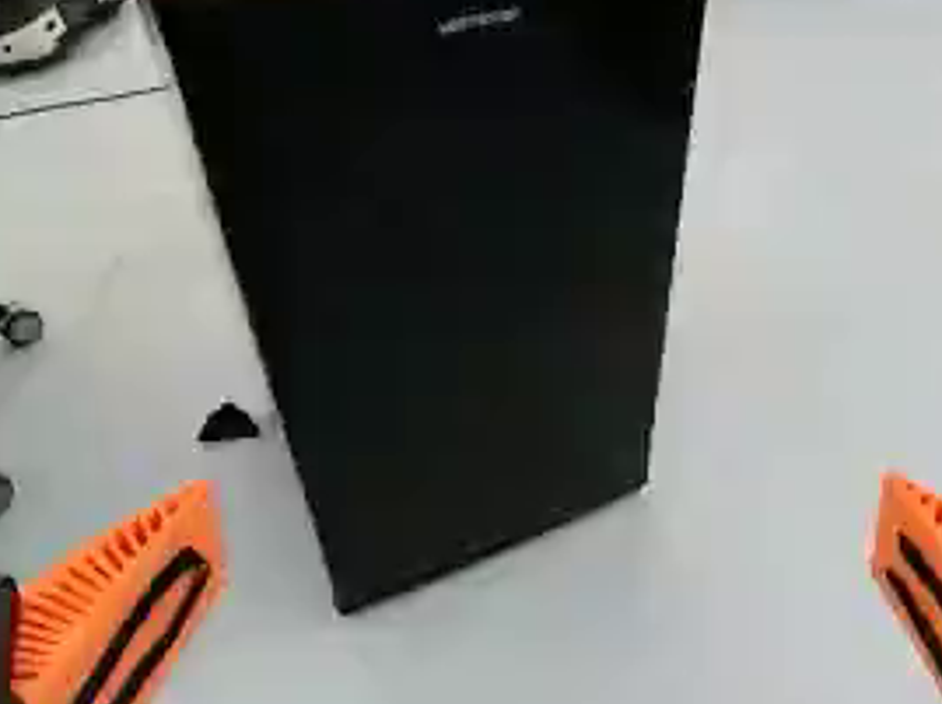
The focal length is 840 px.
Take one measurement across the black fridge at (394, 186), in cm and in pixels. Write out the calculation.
Actual size ≈ 44.7 cm
Endpoints: (226, 240), (690, 94)
Apparent size = √((690 − 226)² + (240 − 94)²) = 486 px
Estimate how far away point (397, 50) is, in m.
0.645
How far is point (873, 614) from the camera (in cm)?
107.5
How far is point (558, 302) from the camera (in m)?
0.894
